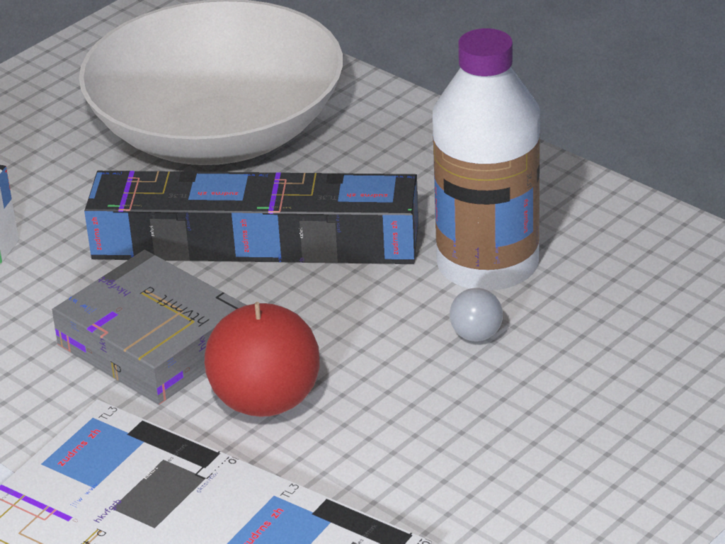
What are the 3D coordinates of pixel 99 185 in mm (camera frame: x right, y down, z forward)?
(-159, -52, 1313)

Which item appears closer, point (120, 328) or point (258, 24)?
point (120, 328)

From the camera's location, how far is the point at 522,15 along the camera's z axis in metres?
3.313

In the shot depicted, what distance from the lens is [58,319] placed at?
1.235 meters

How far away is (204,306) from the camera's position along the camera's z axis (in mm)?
1230

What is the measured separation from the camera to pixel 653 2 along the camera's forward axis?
3.327 m

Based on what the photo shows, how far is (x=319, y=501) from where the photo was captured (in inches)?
44.19

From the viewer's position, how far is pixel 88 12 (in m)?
3.378

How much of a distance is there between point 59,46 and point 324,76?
0.709 feet

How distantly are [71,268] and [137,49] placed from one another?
202 millimetres

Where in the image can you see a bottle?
(486, 168)

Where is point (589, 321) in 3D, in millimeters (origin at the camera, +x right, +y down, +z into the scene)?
(130, 28, 1248)

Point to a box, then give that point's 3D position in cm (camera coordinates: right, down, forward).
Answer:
(254,217), at (-6.4, -3.2, 128.6)

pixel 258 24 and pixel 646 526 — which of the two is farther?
pixel 258 24

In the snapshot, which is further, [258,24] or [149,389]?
[258,24]

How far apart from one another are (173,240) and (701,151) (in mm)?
1801

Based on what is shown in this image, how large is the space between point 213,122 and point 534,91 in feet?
5.767

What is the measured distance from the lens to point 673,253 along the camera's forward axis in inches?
51.00

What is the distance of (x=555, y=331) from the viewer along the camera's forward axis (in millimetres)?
1242
